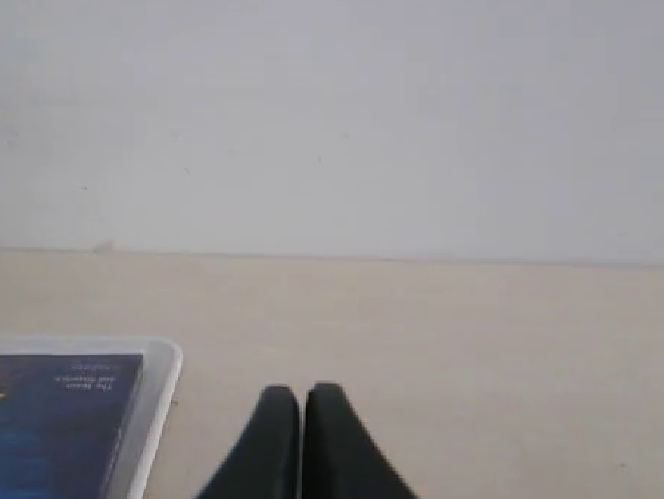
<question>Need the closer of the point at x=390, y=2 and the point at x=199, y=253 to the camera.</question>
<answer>The point at x=390, y=2</answer>
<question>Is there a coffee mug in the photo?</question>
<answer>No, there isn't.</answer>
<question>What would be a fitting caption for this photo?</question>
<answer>A robot gripper faces a nearly empty tabletop with a blue book in a tray off to one side.</answer>
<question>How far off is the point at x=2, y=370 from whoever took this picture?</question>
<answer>19.4 inches</answer>
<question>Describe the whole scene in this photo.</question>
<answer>A pale, wood-toned surface stretches across the lower part of the view, with a plain whitish wall behind it. A dark blue book lies in a light-coloured tray at the lower left, partly cut off by the edge. The dark tips of a gripper reach in from the bottom.</answer>
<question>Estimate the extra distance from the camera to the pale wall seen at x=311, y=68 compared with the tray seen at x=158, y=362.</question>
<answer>4.2 inches</answer>
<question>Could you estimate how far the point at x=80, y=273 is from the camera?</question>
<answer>26.1 inches</answer>
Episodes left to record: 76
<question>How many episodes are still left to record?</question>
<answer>There are 76 episodes left to record.</answer>
